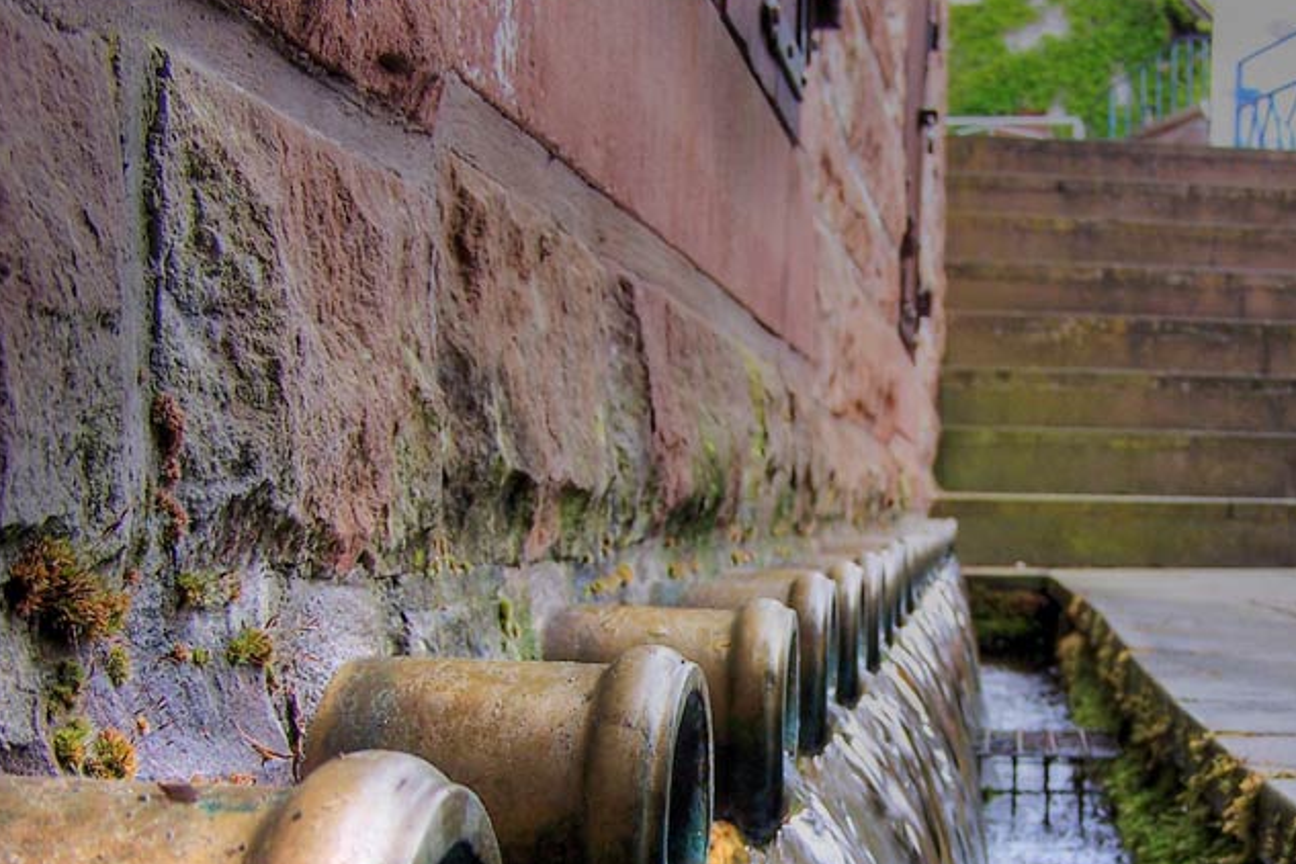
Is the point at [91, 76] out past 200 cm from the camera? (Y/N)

N

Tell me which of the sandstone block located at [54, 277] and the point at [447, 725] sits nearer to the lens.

sandstone block located at [54, 277]

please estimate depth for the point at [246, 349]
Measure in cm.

154.3

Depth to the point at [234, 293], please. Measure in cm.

151.9

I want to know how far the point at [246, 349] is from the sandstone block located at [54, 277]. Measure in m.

0.219

